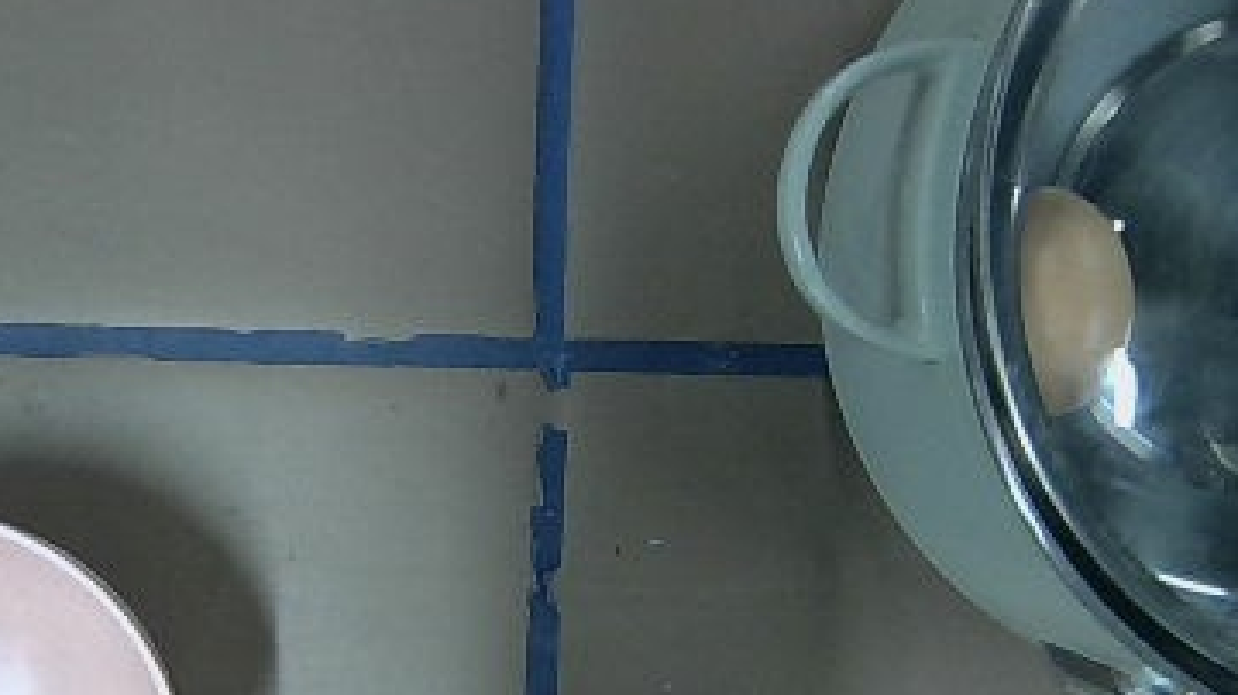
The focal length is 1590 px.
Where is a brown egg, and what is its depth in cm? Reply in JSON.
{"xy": [1078, 280], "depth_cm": 40.3}
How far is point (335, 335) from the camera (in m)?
0.480
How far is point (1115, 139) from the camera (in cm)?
43.7
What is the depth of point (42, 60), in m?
0.470
